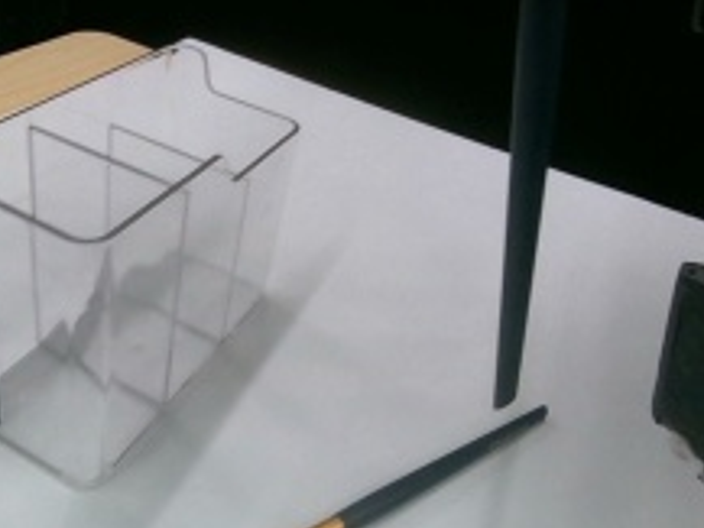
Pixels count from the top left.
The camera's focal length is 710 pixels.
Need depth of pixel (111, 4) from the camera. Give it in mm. 1182 mm
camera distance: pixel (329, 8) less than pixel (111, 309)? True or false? false
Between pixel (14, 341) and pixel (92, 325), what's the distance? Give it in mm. 32 mm
